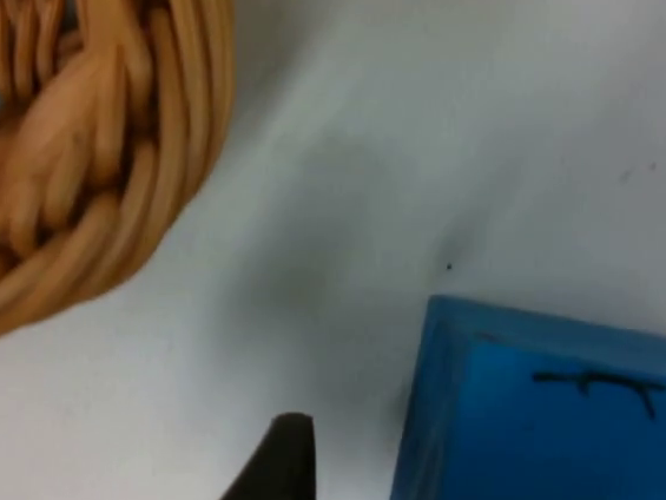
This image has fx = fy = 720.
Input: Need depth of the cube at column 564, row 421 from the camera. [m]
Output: 0.094 metres.
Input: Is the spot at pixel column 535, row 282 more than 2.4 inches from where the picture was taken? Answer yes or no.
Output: Yes.
